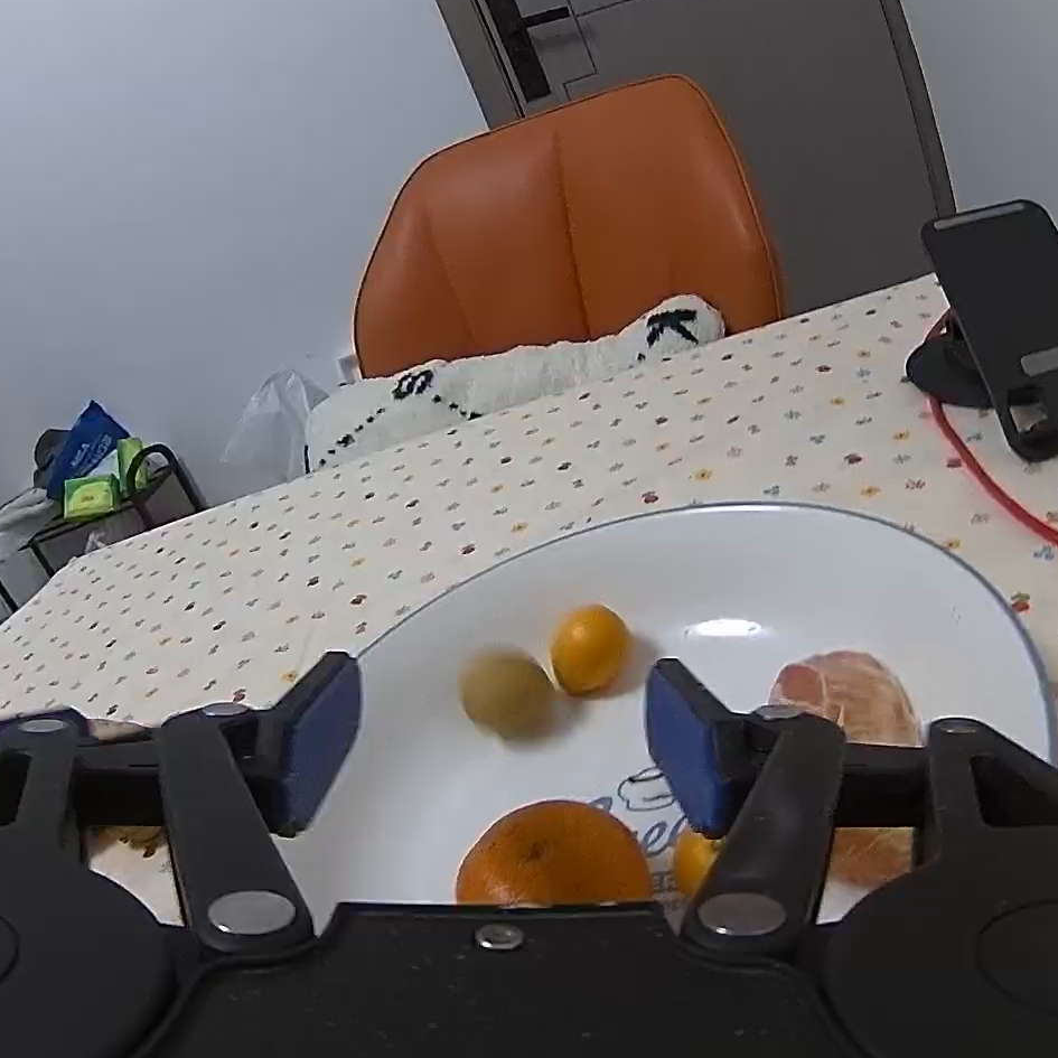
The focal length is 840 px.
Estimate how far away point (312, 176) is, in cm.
166.3
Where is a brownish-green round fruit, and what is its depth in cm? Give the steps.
Position in the image: (503, 685)
Endpoints: (458, 693), (554, 693)
Apparent size = 554 - 458 = 96 px
Actual size: about 2.9 cm
Depth = focal length * actual size / apparent size = 840 * 2.9 / 96 = 25.4 cm
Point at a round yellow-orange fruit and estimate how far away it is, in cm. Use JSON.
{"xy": [552, 852], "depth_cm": 16.0}
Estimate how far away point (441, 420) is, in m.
0.789
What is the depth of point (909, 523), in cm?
27.3
